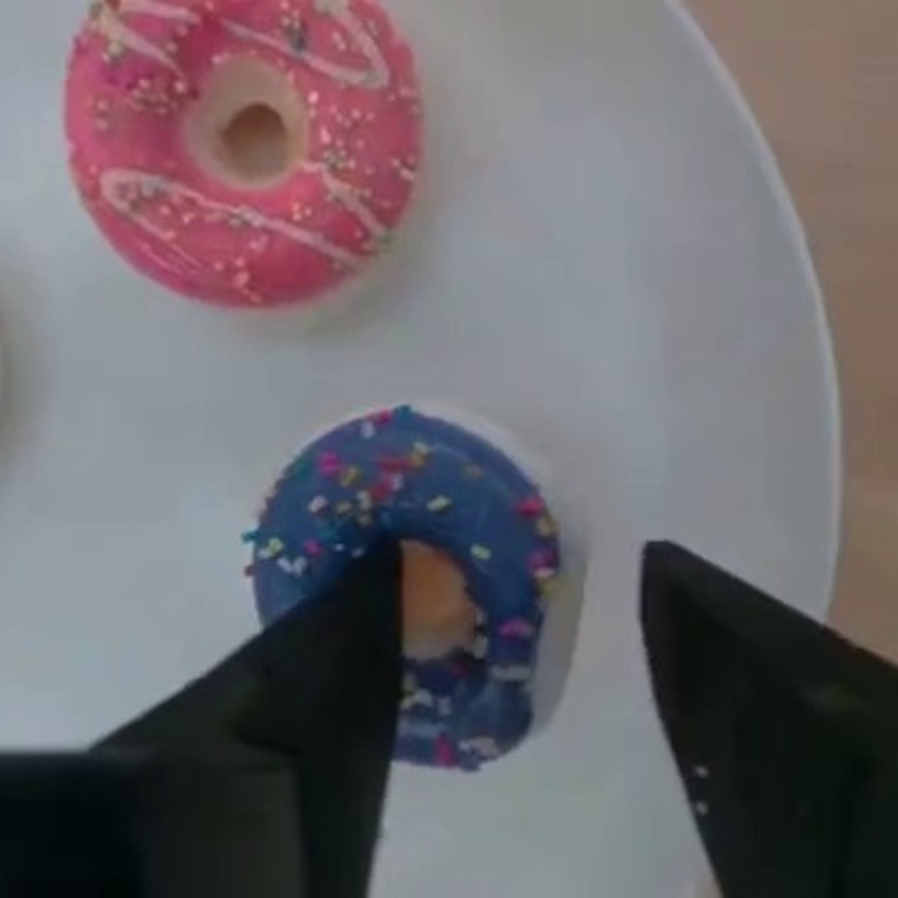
**If someone viewed this photo upside down, would the tiny blue donut near (400, 475) look higher than the tiny red donut near (245, 115) to them?**
yes

**After rotating this photo by 180 degrees, is the tiny red donut near (245, 115) to the left or right of the tiny blue donut near (400, 475)?**
right

**Suppose the camera faces due south. Is the tiny red donut near (245, 115) on the west or east side of the tiny blue donut near (400, 475)?**
east

**Counting pixel rows from the top of the image, which of the tiny red donut near (245, 115) or the tiny blue donut near (400, 475) has the higher row index?**
the tiny blue donut

